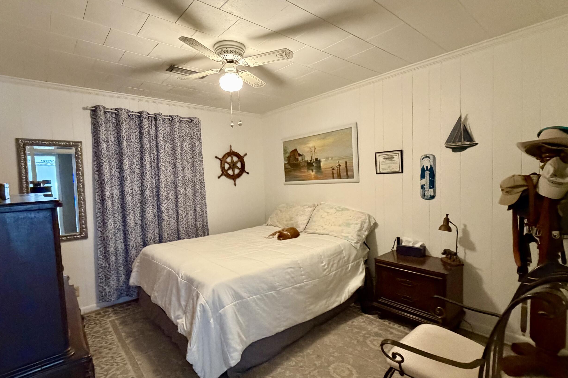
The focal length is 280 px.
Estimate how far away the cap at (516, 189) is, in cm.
189.5
